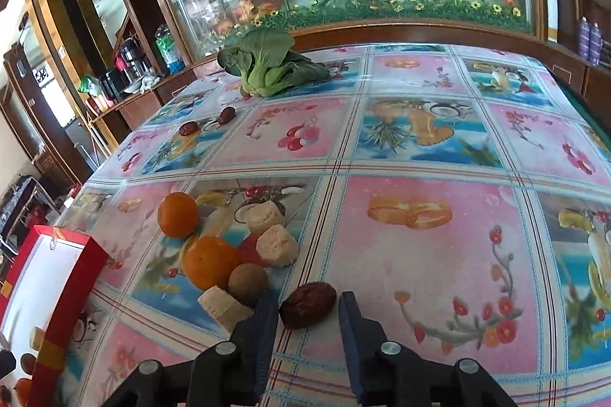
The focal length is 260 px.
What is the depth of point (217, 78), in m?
0.509
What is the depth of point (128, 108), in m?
1.231
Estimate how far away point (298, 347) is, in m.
0.121
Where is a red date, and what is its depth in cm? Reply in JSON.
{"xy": [308, 305], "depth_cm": 12.0}
